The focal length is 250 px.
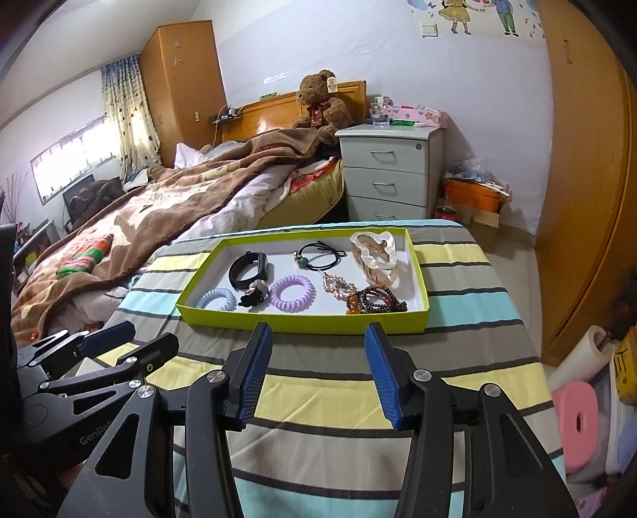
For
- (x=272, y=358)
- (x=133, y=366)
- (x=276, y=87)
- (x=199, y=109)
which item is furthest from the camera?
(x=199, y=109)

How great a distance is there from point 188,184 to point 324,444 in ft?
4.662

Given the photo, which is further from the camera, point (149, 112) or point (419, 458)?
point (149, 112)

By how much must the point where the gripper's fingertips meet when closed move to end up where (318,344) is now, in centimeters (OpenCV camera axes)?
(0.1, 3.8, 10.3)

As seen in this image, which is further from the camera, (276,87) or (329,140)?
(276,87)

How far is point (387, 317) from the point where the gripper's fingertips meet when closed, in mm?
101

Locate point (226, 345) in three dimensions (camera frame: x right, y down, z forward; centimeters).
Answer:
(-9.7, 8.4, 24.3)

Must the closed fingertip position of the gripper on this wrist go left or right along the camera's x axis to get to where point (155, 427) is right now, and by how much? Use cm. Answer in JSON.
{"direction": "left", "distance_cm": 5.1}

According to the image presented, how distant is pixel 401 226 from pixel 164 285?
0.406 meters

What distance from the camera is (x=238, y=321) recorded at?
244 mm

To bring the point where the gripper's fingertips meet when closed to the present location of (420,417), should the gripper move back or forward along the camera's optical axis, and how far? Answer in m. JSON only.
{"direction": "back", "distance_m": 0.067}

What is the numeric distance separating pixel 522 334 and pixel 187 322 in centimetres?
38.9

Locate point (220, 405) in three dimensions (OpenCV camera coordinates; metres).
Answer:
(-0.031, 0.045, 0.067)

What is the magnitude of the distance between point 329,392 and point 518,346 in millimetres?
196

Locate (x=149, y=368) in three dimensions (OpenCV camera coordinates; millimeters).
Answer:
(-100, 60, 112)

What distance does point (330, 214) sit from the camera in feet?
4.091

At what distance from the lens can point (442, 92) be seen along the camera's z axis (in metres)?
0.905

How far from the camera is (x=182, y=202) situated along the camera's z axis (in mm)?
900

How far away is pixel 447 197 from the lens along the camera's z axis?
992 millimetres

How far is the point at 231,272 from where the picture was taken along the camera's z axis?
322 millimetres

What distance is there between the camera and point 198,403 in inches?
2.44

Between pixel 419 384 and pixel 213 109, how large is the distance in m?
2.482

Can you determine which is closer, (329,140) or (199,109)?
(329,140)

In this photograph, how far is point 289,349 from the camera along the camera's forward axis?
23.2 centimetres

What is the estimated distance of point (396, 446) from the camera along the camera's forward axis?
141 millimetres

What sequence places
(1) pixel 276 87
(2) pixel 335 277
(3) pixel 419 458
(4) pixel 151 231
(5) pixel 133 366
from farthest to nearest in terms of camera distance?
1. (1) pixel 276 87
2. (4) pixel 151 231
3. (2) pixel 335 277
4. (5) pixel 133 366
5. (3) pixel 419 458

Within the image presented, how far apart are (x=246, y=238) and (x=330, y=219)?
36.94 inches
